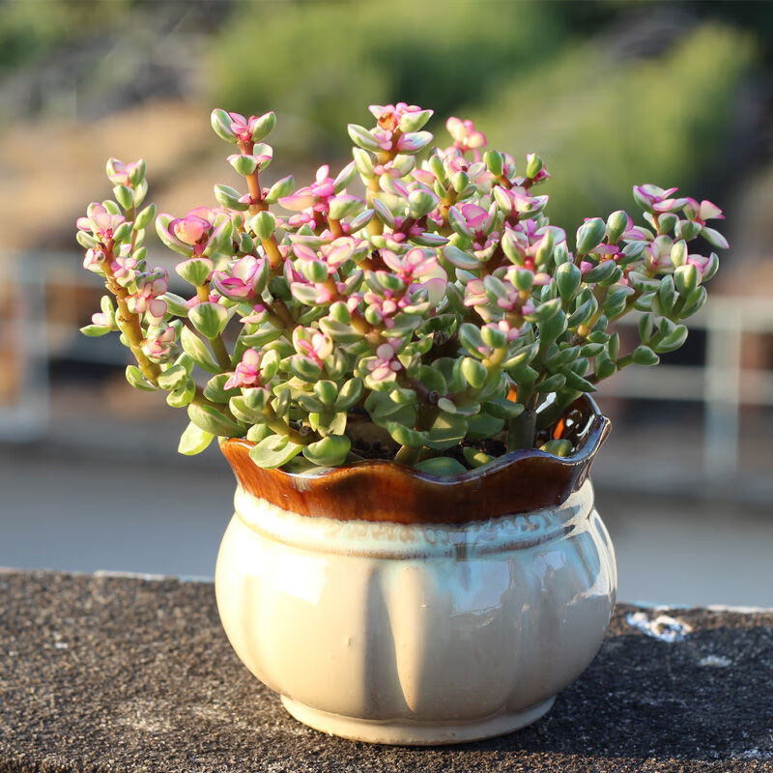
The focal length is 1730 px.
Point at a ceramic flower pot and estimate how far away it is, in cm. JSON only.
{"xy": [418, 588], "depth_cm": 51.3}
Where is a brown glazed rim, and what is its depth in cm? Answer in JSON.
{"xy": [424, 488], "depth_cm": 50.6}
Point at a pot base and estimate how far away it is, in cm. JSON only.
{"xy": [415, 729], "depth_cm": 53.7}
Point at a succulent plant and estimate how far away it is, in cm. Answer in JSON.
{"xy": [386, 296], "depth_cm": 47.6}
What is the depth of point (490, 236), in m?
0.502
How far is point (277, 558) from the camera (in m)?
0.529
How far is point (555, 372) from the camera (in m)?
0.524
